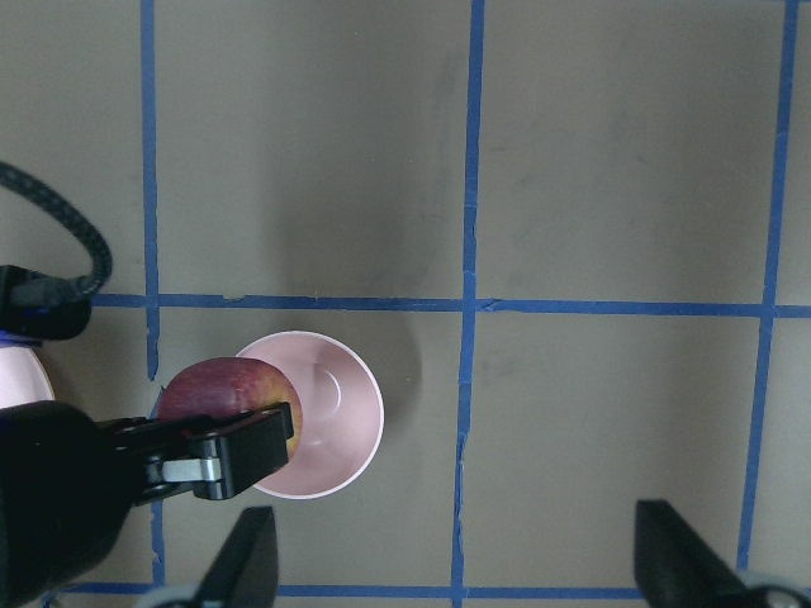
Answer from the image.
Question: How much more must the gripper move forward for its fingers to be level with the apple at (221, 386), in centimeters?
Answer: about 16.5 cm

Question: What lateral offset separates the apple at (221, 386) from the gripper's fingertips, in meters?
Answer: left 0.117 m

